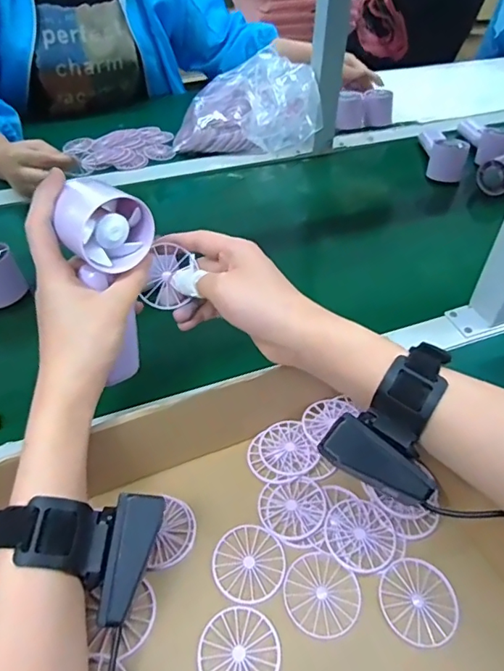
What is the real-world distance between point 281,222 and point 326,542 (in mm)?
679

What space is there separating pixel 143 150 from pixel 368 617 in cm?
72.2

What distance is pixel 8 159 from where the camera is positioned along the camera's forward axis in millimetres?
672

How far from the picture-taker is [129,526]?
0.312 meters

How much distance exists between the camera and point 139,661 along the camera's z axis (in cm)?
32.0

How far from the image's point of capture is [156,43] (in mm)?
896

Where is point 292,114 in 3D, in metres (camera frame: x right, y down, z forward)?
(0.069, -0.375, 0.793)

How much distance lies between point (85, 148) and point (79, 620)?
0.726m

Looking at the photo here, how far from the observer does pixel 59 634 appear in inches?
10.72

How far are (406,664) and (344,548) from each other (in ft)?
0.239

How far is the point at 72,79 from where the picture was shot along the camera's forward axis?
2.782 ft

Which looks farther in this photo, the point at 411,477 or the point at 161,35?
the point at 161,35

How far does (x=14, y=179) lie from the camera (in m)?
0.671

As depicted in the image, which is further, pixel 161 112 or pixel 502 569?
pixel 161 112

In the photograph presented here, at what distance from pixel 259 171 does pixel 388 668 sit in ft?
2.456

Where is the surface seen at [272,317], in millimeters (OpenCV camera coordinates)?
(14, -13, 333)

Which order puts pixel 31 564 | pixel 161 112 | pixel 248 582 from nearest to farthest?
pixel 31 564
pixel 248 582
pixel 161 112

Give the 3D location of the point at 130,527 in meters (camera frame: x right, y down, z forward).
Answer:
(-0.074, 0.115, 0.312)

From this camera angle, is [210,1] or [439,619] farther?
[210,1]

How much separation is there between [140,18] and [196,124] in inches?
10.32

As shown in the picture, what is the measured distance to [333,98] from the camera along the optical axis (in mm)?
741

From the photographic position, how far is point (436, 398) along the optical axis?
305 mm

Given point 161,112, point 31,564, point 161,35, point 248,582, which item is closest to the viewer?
point 31,564
